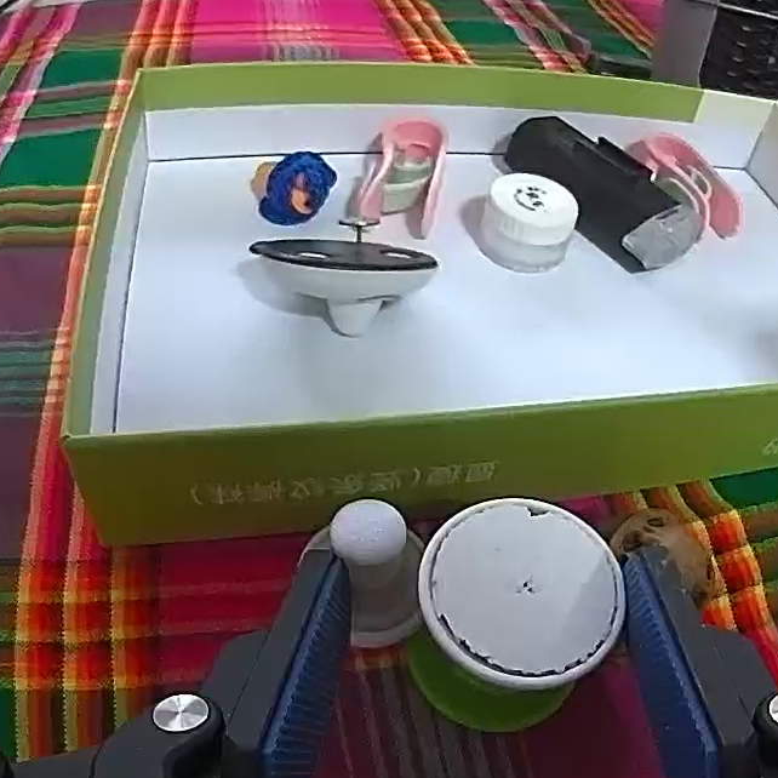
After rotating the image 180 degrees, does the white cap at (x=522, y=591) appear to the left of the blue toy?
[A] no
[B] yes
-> [B]
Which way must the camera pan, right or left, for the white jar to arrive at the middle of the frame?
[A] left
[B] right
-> [B]
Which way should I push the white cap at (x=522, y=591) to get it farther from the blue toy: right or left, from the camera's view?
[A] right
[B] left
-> [A]
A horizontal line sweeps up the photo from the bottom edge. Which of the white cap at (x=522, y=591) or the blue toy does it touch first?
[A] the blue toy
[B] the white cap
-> [B]
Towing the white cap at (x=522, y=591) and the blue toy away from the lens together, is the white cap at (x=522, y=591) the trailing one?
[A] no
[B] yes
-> [B]
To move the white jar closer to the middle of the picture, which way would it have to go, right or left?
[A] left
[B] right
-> [A]
